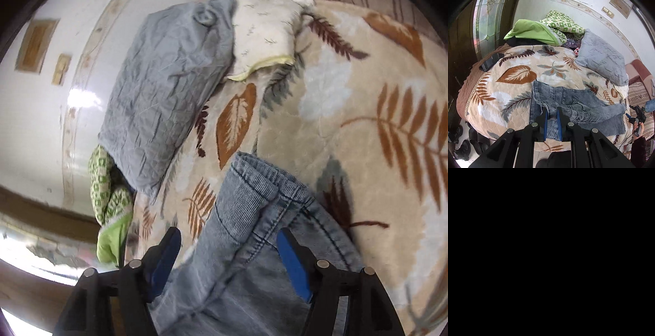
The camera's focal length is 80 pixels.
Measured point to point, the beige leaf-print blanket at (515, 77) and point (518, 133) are 0.26 m apart.
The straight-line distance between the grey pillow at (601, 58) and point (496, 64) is 0.72 m.
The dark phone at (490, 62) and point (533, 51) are 0.26 m apart.
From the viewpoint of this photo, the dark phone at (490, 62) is 0.29 m away.
